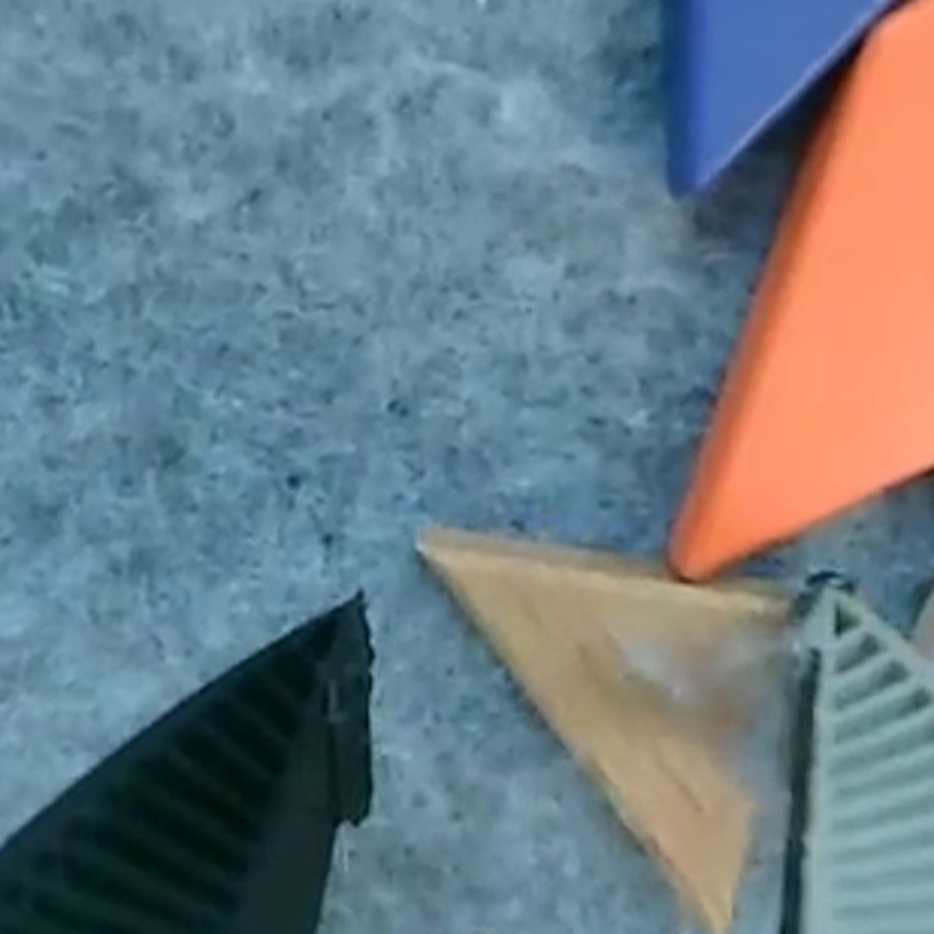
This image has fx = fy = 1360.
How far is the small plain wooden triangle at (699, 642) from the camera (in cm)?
12.9
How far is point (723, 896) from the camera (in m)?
0.133
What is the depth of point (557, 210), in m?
0.116
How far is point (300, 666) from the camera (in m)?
0.116
